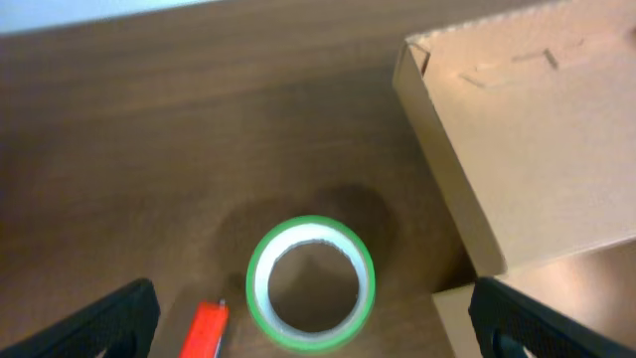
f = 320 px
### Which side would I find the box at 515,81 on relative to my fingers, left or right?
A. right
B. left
A. right

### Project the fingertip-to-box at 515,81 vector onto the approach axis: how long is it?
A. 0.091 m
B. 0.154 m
B. 0.154 m

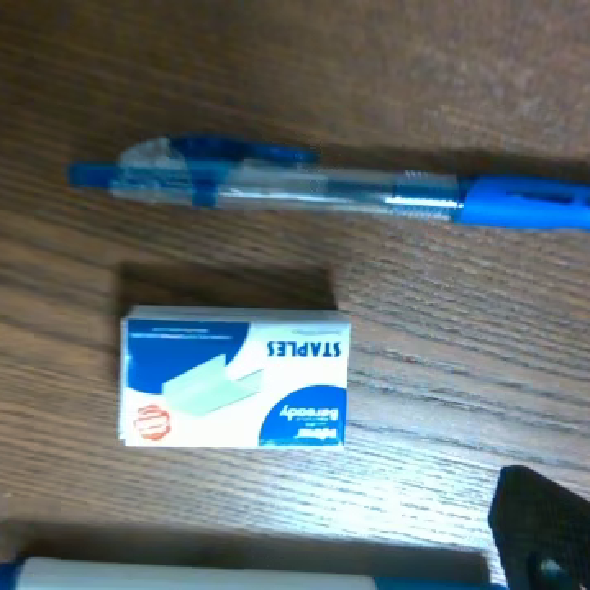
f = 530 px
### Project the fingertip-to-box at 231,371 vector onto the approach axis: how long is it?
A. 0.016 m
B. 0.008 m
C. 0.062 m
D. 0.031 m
D. 0.031 m

